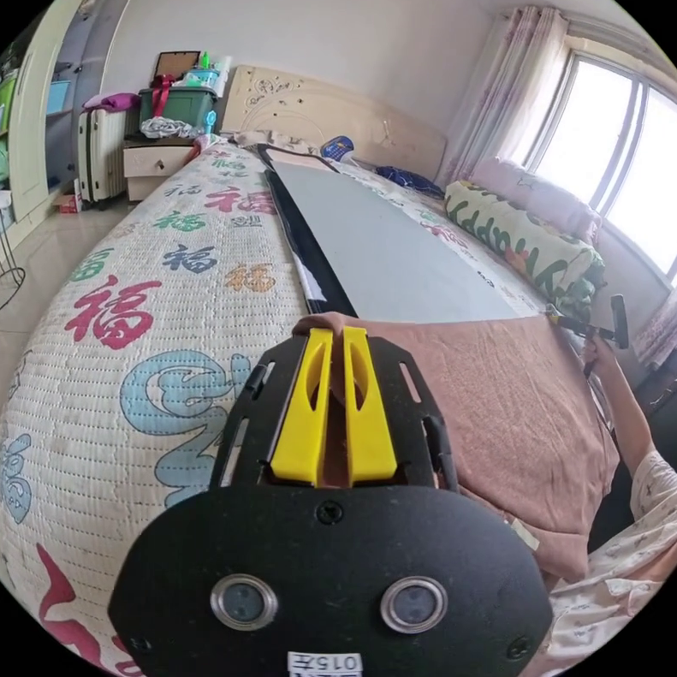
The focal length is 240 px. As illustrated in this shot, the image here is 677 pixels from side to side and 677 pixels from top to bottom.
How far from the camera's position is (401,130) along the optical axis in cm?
202.4

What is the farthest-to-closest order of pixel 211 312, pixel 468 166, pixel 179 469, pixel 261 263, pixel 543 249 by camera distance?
pixel 468 166 > pixel 543 249 > pixel 261 263 > pixel 211 312 > pixel 179 469

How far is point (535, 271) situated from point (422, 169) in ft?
7.13

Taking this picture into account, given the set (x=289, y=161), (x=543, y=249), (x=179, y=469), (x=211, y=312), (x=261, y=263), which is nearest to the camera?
(x=179, y=469)

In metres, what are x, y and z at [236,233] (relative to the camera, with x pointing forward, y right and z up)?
(0.485, -0.233, 0.237)

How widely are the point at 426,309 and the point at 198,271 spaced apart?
43.4 cm

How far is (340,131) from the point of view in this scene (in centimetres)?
189.6

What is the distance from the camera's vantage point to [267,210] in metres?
0.61

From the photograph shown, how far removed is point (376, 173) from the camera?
2151 mm

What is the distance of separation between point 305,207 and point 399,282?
1.348 feet

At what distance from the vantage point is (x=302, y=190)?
32.15 inches

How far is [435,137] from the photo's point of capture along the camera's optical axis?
6.999ft

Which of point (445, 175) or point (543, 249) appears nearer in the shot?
point (543, 249)

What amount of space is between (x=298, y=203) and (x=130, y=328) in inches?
24.51

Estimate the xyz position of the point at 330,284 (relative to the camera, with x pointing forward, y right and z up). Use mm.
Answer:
(423, -14, 96)

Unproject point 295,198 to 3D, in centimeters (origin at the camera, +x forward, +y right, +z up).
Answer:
(71.8, -14.6, 46.8)

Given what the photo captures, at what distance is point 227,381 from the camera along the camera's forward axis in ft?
0.86

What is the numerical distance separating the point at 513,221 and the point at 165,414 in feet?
5.80

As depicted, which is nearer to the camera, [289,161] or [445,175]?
[289,161]

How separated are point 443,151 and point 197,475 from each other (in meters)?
3.54

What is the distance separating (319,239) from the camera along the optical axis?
21.10 inches

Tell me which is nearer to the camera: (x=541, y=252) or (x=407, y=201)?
(x=541, y=252)

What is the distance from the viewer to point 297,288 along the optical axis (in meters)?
0.41
